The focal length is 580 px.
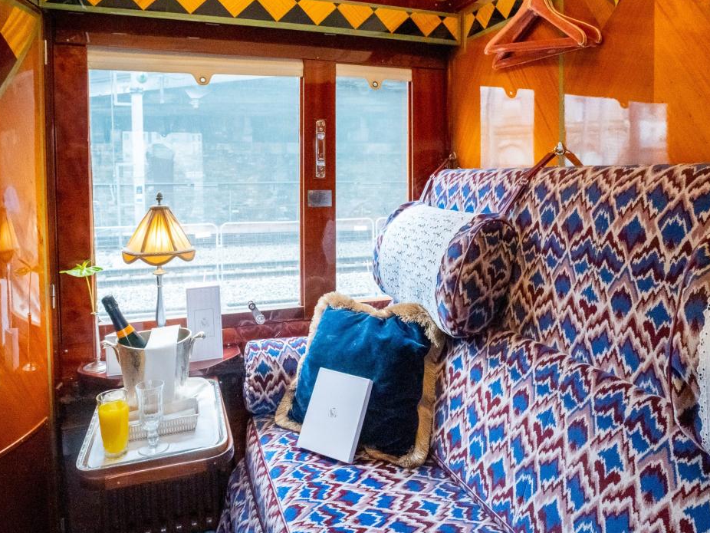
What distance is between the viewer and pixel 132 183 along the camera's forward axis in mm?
2317

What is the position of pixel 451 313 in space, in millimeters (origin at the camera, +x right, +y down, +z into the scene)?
(286, 138, 1700)

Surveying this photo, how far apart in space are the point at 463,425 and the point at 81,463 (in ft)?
3.56

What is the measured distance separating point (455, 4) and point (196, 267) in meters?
1.64

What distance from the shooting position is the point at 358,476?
5.68 feet

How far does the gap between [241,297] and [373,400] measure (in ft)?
3.05

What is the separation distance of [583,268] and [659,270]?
9.0 inches

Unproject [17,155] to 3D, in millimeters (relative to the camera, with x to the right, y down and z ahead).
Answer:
(-1127, -371, 1917)

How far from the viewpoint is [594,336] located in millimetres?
1435

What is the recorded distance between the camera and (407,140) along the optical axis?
2.72 meters

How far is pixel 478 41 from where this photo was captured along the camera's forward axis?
8.12 ft

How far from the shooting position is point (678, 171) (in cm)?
129

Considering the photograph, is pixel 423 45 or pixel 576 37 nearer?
pixel 576 37

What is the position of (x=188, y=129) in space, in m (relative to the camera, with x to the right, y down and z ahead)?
(-0.69, -0.57, 2.39)

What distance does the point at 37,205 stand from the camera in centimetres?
204

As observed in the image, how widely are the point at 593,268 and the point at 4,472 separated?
6.13ft

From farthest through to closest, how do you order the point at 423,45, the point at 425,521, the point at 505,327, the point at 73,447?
the point at 423,45 > the point at 73,447 > the point at 505,327 > the point at 425,521

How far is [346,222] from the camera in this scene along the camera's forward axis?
8.74 ft

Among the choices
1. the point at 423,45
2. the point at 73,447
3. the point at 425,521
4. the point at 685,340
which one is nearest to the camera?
the point at 685,340

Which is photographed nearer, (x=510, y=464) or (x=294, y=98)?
(x=510, y=464)

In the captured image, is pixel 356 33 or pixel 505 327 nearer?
pixel 505 327

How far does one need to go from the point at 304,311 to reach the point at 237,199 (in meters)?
0.58

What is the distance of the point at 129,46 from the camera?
87.5 inches
